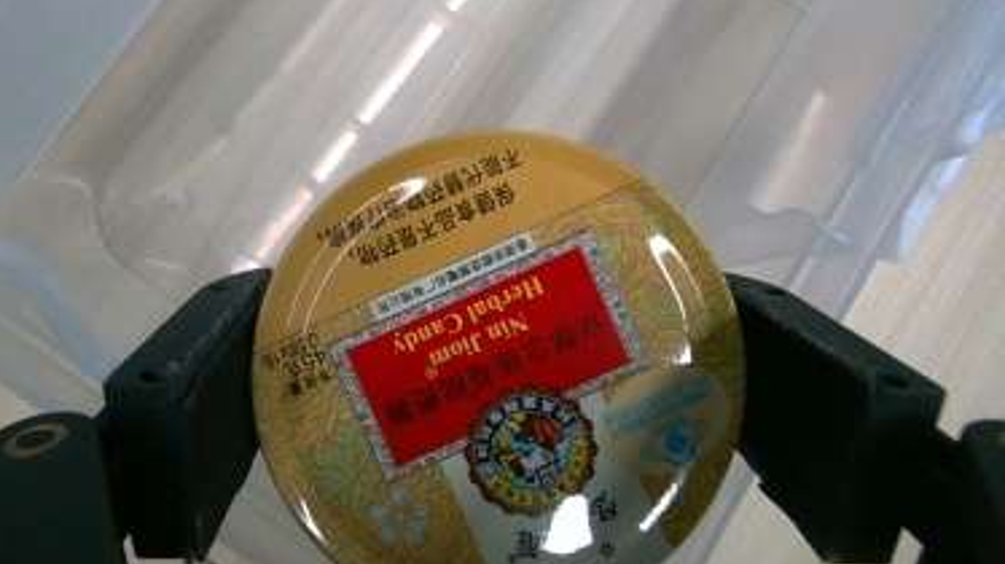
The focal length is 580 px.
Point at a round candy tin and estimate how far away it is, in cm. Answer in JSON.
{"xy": [501, 353], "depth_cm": 7.6}
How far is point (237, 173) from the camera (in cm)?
20.1
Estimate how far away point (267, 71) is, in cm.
20.5
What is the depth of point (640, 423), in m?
0.076
